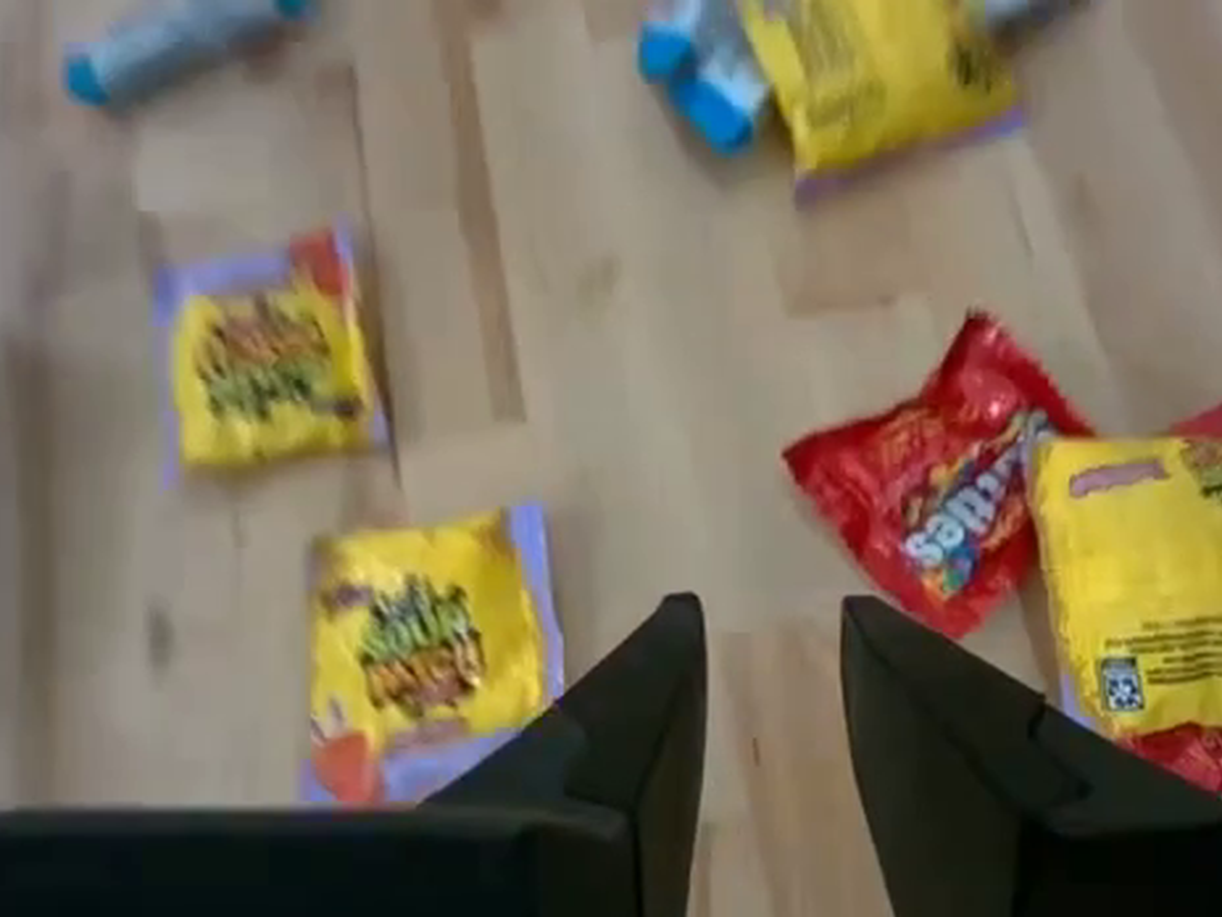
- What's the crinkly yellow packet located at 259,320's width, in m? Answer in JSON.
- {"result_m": 0.062}
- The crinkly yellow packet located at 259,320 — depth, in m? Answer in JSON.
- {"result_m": 0.273}
